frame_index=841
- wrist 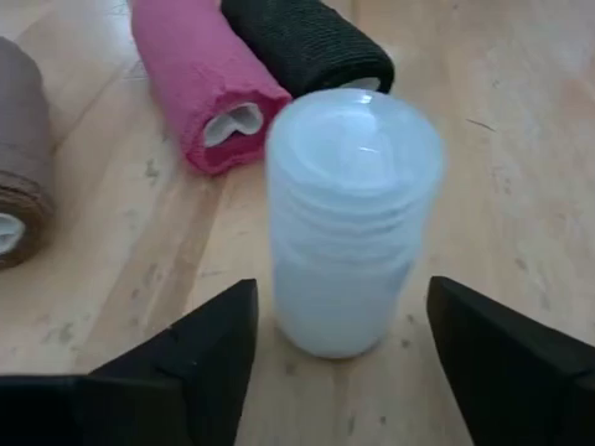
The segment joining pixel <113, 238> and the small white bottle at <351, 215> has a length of 93 millimeters.
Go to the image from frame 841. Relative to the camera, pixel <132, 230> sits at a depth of 132 millimeters.
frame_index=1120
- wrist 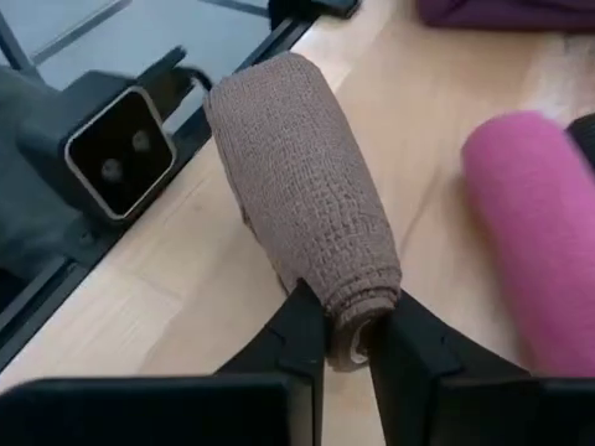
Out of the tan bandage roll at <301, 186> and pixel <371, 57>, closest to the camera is the tan bandage roll at <301, 186>.
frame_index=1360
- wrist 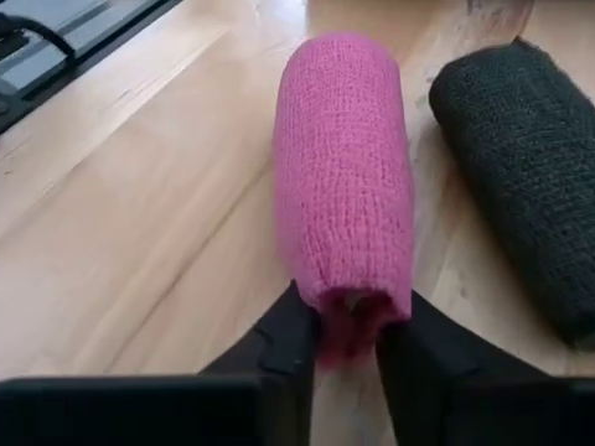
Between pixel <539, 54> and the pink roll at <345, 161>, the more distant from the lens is pixel <539, 54>.
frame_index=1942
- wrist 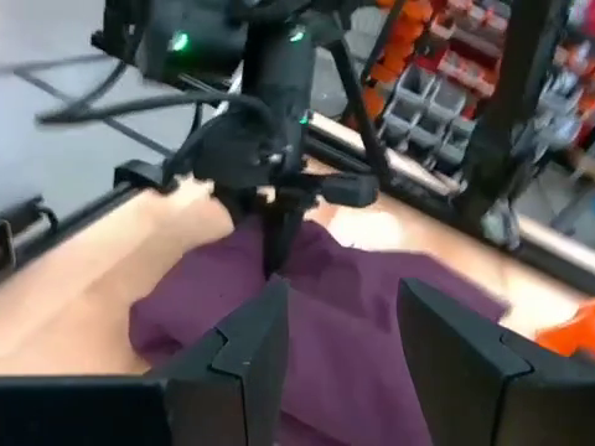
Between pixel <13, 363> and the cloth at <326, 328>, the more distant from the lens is the cloth at <326, 328>.
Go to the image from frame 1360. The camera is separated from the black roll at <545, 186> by 102 millimeters.
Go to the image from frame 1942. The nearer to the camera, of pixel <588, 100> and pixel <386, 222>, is pixel <386, 222>.
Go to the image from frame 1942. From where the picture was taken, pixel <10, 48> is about 2145 millimeters away.
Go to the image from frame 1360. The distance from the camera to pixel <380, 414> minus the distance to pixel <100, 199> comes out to -46 millimeters.
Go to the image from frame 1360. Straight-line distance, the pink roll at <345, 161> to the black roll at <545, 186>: 53 millimeters.
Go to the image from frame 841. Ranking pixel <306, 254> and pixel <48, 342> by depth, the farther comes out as pixel <48, 342>.
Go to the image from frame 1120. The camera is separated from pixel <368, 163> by 191 millimeters.
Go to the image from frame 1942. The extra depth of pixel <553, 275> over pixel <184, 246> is 198 millimeters.
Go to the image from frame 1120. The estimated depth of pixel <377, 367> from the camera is 89 millimeters.
